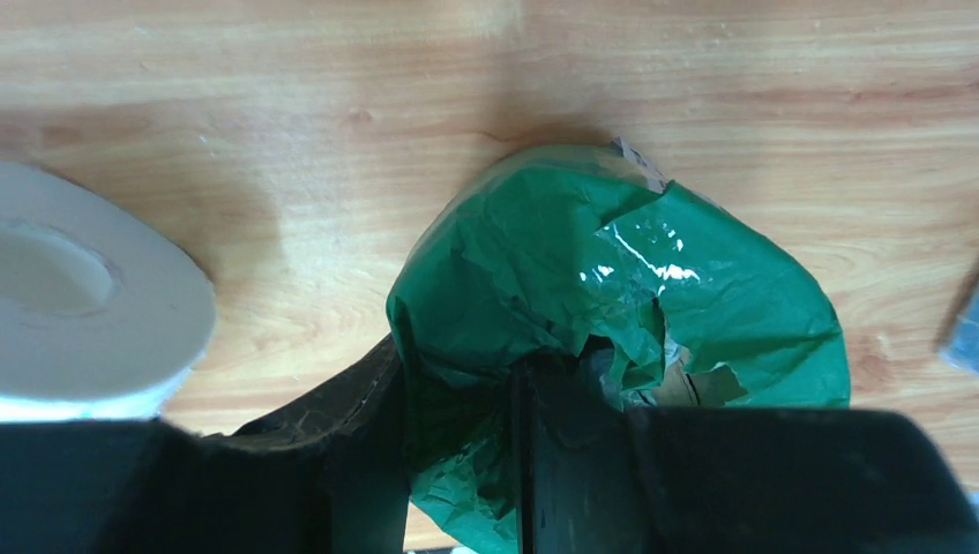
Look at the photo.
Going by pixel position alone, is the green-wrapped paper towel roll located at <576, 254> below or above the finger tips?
above
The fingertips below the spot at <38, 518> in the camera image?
no
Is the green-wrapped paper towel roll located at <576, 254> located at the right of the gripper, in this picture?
yes
